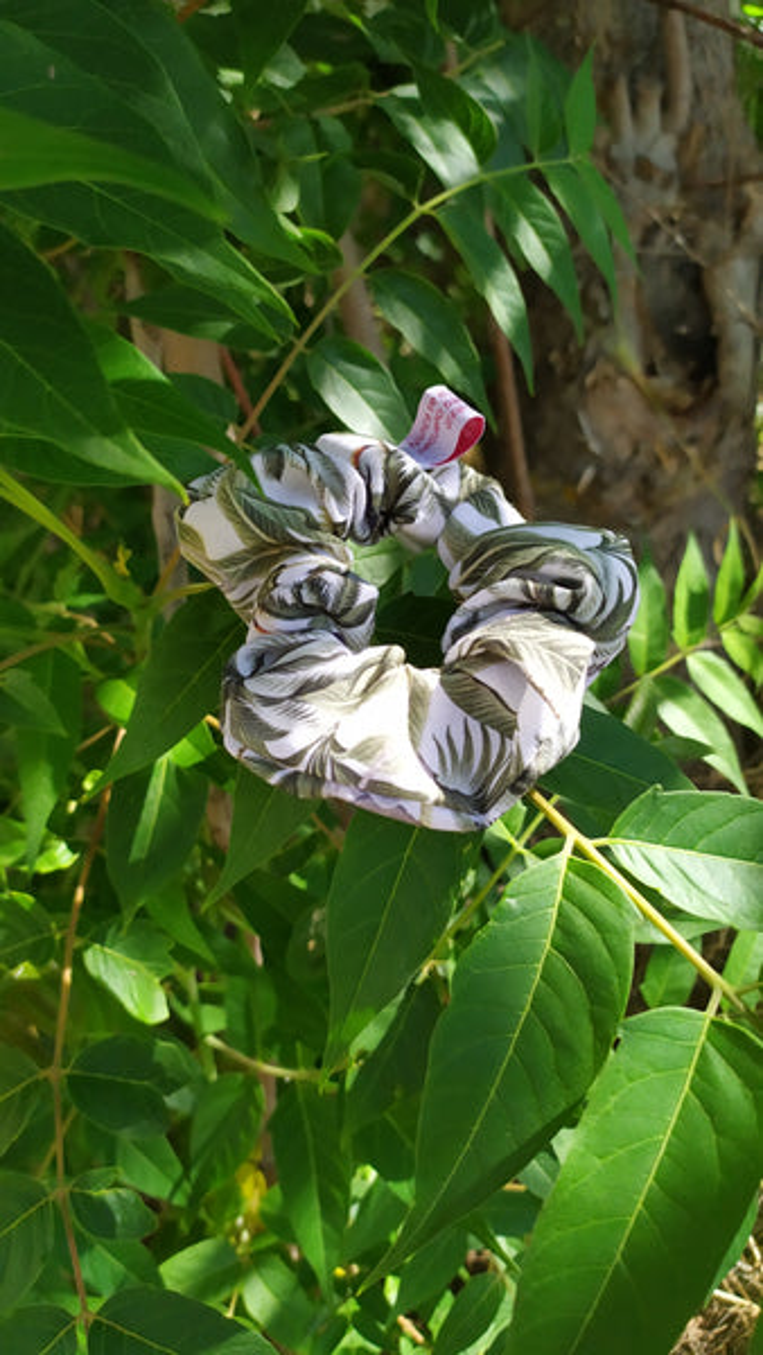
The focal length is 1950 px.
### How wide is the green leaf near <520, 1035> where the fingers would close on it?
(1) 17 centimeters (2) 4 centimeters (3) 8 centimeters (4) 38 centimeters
2

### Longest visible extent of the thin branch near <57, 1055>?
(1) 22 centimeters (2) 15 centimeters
2

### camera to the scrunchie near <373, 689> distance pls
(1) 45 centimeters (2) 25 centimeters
1

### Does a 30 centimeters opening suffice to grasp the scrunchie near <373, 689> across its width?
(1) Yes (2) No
1

